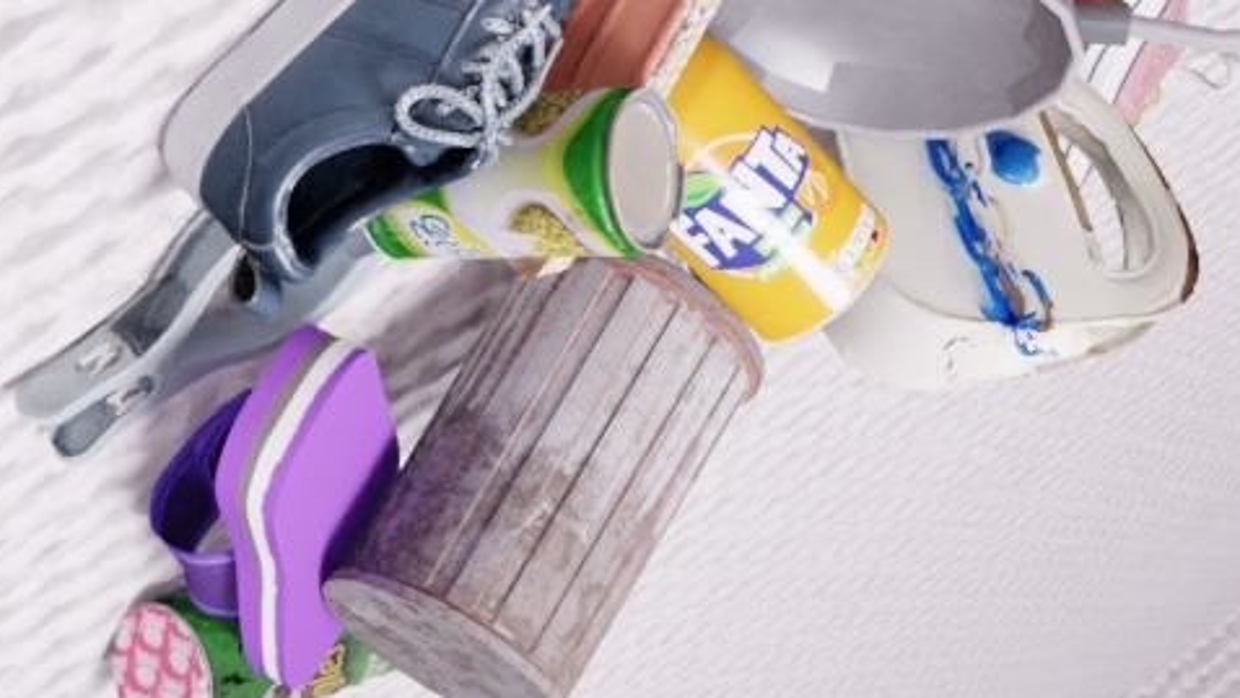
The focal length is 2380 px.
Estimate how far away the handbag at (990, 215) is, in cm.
116.7
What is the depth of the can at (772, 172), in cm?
105.8
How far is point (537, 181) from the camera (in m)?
0.917
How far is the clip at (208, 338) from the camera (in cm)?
99.8
